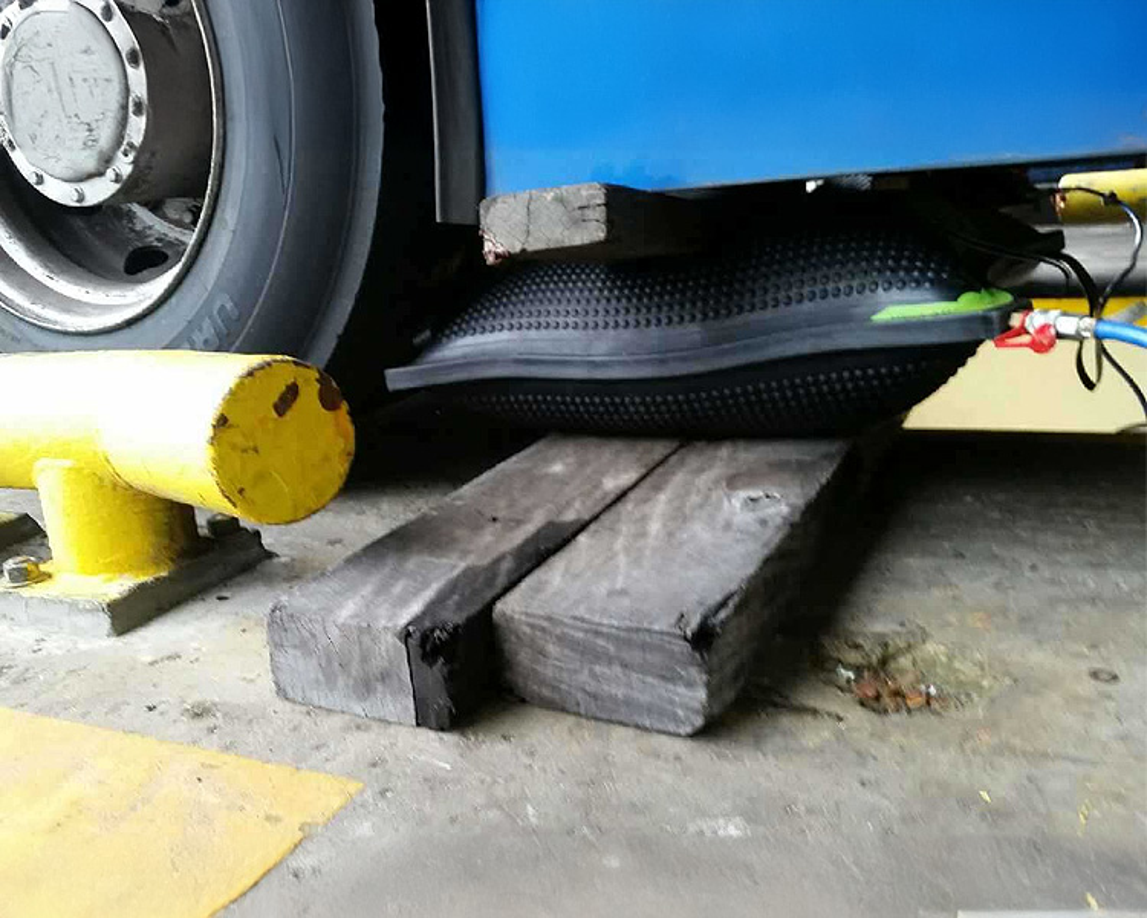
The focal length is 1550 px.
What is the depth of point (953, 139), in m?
1.42
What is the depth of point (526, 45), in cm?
157.2
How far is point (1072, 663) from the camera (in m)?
1.32
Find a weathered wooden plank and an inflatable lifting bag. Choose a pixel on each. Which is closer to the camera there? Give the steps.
Weathered wooden plank: pixel (442, 586), depth ≈ 130.6 cm
Inflatable lifting bag: pixel (718, 337), depth ≈ 158.4 cm
Comparison: 130.6 < 158.4
Closer: weathered wooden plank
